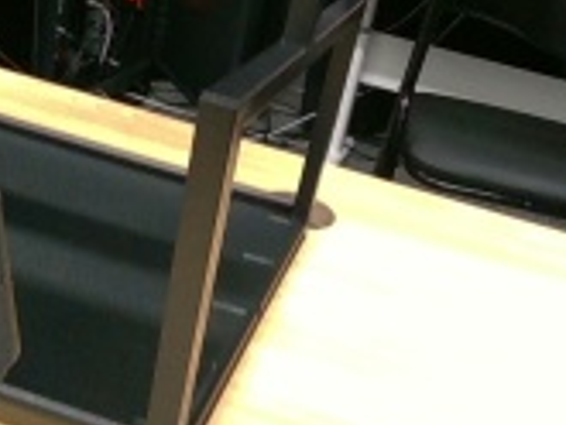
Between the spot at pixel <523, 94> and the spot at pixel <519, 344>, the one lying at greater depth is the spot at pixel <523, 94>.
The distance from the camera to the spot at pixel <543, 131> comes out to 134.4 cm.
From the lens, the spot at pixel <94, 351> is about 20.5 cm away.
